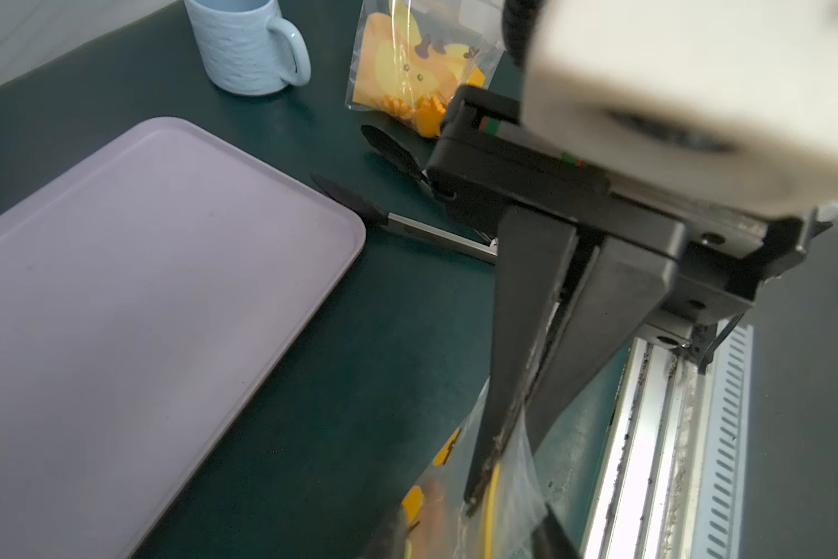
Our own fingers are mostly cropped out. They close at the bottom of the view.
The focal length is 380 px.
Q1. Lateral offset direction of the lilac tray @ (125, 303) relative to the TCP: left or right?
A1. left

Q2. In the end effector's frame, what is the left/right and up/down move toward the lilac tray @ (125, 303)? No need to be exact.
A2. 29 cm left and 5 cm down

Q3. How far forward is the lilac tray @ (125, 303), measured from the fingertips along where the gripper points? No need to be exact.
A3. ~23 cm

